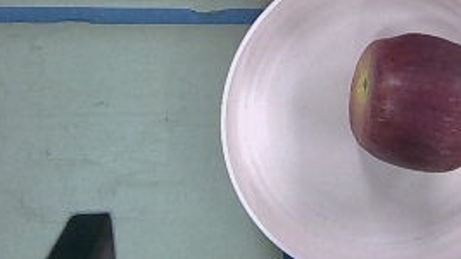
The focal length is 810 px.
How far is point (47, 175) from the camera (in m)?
0.500
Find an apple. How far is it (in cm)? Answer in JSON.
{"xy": [418, 83], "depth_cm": 42.1}
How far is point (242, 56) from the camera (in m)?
0.473
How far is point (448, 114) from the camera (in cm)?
41.9
